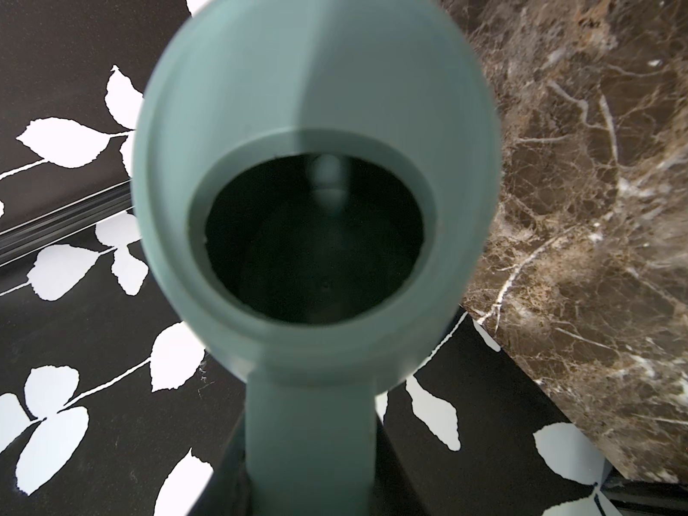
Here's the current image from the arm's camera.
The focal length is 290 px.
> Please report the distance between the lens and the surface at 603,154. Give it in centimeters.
22.5 cm
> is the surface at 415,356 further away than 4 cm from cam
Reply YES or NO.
YES
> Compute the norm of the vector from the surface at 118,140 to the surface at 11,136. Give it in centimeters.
12.5 cm
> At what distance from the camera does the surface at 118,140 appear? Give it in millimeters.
432 mm
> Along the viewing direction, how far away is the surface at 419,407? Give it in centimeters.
39.7 cm
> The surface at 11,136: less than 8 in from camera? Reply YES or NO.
NO
